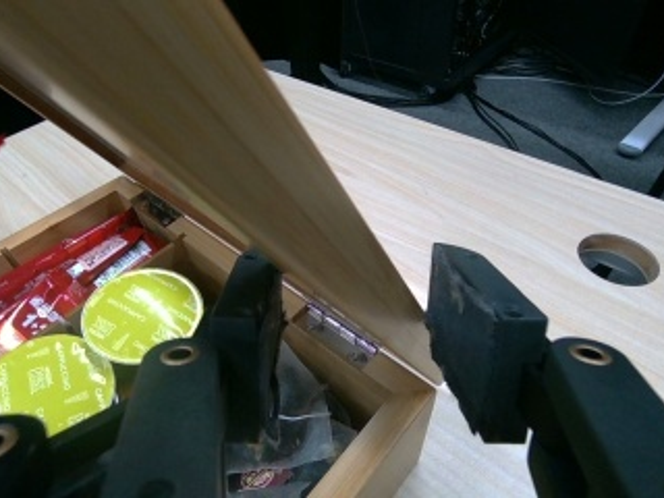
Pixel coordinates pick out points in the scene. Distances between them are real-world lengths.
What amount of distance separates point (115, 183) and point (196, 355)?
0.802ft

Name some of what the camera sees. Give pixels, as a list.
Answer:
- raised lid [220, 133]

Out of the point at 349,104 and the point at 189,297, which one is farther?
the point at 349,104

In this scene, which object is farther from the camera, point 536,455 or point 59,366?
point 59,366

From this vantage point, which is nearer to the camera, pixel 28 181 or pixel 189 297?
pixel 189 297

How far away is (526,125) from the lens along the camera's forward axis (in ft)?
5.319

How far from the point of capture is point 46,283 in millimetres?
213

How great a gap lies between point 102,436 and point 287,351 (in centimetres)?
12.2

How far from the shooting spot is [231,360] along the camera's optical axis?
0.071 metres

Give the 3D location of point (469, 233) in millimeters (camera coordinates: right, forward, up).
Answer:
(103, 341, 12)

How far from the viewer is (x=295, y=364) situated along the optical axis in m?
0.181

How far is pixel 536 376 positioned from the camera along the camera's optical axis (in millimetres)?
70

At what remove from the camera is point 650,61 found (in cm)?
169.7

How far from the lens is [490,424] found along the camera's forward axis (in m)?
0.077

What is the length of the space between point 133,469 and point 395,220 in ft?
1.046

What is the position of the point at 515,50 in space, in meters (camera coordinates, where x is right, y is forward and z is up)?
(0.817, 2.024, 0.883)

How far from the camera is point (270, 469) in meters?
0.174

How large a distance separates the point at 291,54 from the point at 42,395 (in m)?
1.681
